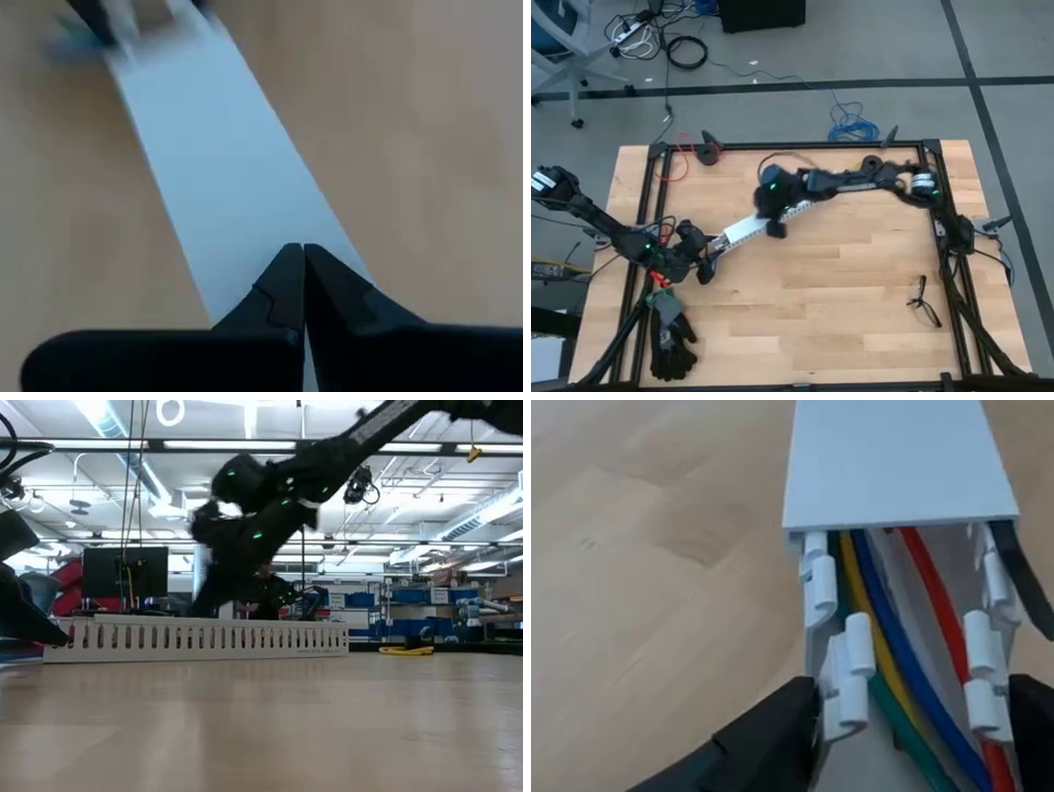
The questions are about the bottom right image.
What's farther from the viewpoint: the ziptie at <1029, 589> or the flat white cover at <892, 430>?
The farther one is the flat white cover.
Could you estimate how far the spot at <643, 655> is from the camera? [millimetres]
Close to 151 millimetres.
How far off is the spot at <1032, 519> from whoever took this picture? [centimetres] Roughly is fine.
It's 16 centimetres away.
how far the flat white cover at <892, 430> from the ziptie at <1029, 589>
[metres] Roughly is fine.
Best guess: 0.05 metres.
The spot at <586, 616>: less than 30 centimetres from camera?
Yes
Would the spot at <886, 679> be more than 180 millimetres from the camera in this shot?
No
